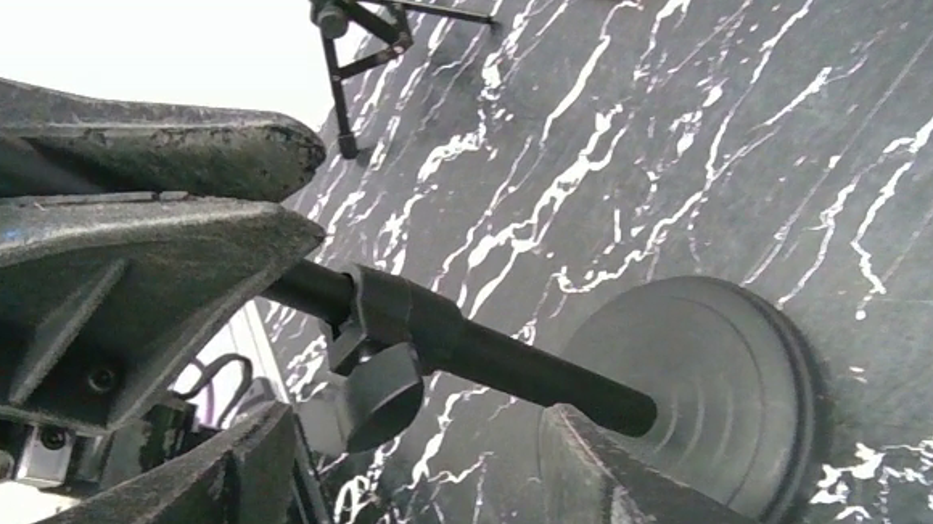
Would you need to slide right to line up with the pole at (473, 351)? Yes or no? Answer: Yes
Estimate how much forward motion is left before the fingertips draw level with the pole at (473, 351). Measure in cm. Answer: 3.7cm
